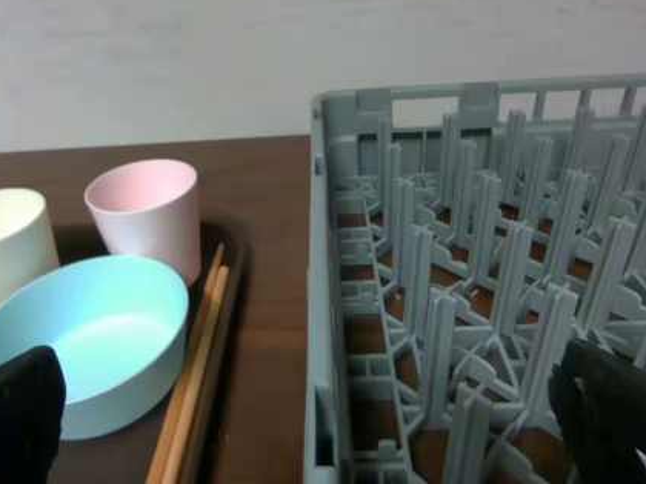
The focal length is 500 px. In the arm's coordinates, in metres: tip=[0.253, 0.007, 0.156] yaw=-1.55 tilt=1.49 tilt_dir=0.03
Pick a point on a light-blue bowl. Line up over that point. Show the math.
Light-blue bowl: pixel (100, 309)
Where the gripper would land: below the picture
Gap right in the picture ≈ -0.148 m
Gap up in the picture ≈ 0.191 m
Picture right, in the arm's axes = (cos(yaw), sin(yaw)) = (cos(-1.55), sin(-1.55)) = (0.021, -1.000)
Picture up, in the arm's axes = (-sin(yaw), cos(yaw)) = (1.000, 0.021)
Move = gap right × picture right + gap up × picture up = -0.148 × (0.021, -1.000) + 0.191 × (1.000, 0.021) = (0.188, 0.152) m
New position = tip + move = (0.253, 0.007) + (0.188, 0.152) = (0.441, 0.159) m
Length of the move = √(0.188² + 0.152²) = 0.242 m
Lined up already (within 0.02 m)? 0.242 ≥ 0.02, so no
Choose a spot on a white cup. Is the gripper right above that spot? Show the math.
White cup: pixel (13, 243)
Where the gripper would land: below the picture
Gap right in the picture ≈ -0.184 m
Gap up in the picture ≈ 0.188 m
Picture right, in the arm's axes = (cos(yaw), sin(yaw)) = (cos(-1.55), sin(-1.55)) = (0.021, -1.000)
Picture up, in the arm's axes = (-sin(yaw), cos(yaw)) = (1.000, 0.021)
Move = gap right × picture right + gap up × picture up = -0.184 × (0.021, -1.000) + 0.188 × (1.000, 0.021) = (0.184, 0.188) m
New position = tip + move = (0.253, 0.007) + (0.184, 0.188) = (0.437, 0.195) m
Length of the move = √(0.184² + 0.188²) = 0.263 m
Lined up (within 0.02 m)? 0.263 ≥ 0.02, so no
